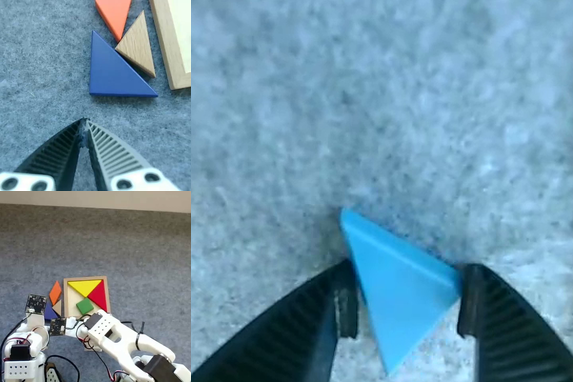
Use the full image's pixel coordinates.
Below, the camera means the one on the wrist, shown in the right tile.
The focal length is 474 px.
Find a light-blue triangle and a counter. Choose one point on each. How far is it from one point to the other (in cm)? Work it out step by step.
Light-blue triangle: pixel (394, 283), depth ≈ 11.1 cm
Counter: pixel (200, 93), depth ≈ 10.1 cm
Difference in the image plane ≈ 5.9 cm
Depth difference = 11.1 - 10.1 = 1.0 cm
Distance = sqrt(difference in the image plane^2 + depth difference^2) = sqrt(5.9^2 + 1.0^2) = 6.0 cm
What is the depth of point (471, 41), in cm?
9.4
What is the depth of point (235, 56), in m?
0.097
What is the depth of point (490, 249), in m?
0.115
